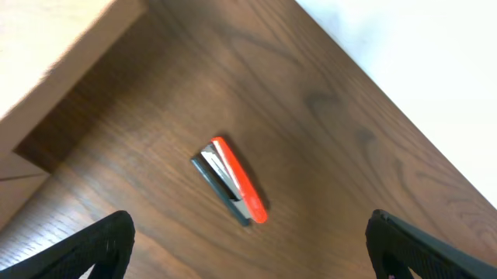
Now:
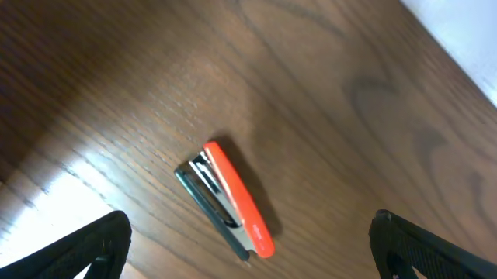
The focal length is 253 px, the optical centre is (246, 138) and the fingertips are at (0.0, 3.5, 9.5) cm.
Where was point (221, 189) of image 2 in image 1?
[226, 172]
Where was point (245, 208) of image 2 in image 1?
[244, 186]
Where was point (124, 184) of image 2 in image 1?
[149, 173]
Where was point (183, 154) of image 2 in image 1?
[194, 149]
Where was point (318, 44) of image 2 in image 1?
[285, 70]
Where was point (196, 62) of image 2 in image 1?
[201, 80]
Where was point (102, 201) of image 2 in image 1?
[132, 188]
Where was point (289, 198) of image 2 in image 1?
[273, 181]
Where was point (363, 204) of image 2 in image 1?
[325, 184]
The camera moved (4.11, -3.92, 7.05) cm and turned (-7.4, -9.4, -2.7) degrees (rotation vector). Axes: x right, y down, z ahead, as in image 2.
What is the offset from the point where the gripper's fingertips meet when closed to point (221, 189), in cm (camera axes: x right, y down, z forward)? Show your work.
Match in image 1: (226, 172)
Lens distortion: small
With the camera's turn undone = (226, 172) rotated by (7.4, 9.4, 2.7) degrees = (267, 139)
Disparity in y = 139 − 189 = -50 px
Pixels from centre = 139 − 138 = 1 px
Depth = (focal length × move down − pixels from centre × move ahead) ÷ disparity = (253 × (-3.92) − 1 × 7.05) ÷ (-50) = (-991.76 − 7.05) ÷ (-50) = -998.81 ÷ (-50) = 20.0 cm
Right of the camera = (x − centre x) × depth ÷ focal length = (221 − 246) × 20.0 ÷ 253 = -2.0 cm
Down from the camera = (y − centre y) × depth ÷ focal length = (189 − 138) × 20.0 ÷ 253 = 4.0 cm
Offset = (right, down, depth) − fingertips = (-2.0, 4.0, 20.0) − (0.0, 3.5, 9.5) = (-2.0, 0.5, 10.5) cm
Between the fingers? no
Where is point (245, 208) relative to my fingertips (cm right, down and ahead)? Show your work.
Match in image 1: (244, 186)
Lens distortion: small
With the camera's turn undone = (244, 186) rotated by (7.4, 9.4, 2.7) degrees = (284, 154)
Disparity in y = 154 − 208 = -54 px
Pixels from centre = 154 − 138 = 16 px
Depth = (focal length × move down − pixels from centre × move ahead) ÷ disparity = (253 × (-3.92) − 16 × 7.05) ÷ (-54) = (-991.76 − 112.8) ÷ (-54) = -1104.56 ÷ (-54) = 20.5 cm
Right of the camera = (x − centre x) × depth ÷ focal length = (245 − 246) × 20.5 ÷ 253 = -0.1 cm
Down from the camera = (y − centre y) × depth ÷ focal length = (208 − 138) × 20.5 ÷ 253 = 5.7 cm
Offset = (right, down, depth) − fingertips = (-0.1, 5.7, 20.5) − (0.0, 3.5, 9.5) = (-0.1, 2.2, 11.0) cm
Between the fingers? no
